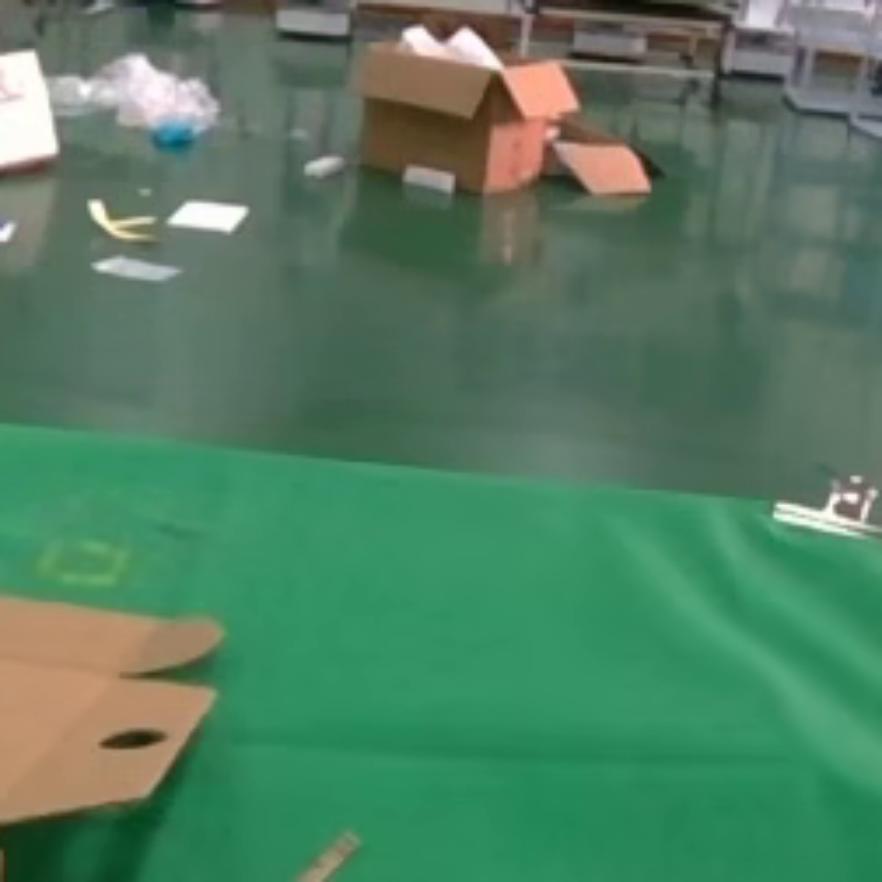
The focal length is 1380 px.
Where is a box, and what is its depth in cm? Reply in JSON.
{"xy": [442, 113], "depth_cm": 427.9}
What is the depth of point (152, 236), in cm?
370.4
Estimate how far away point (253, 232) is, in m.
3.808
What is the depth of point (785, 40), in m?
5.792
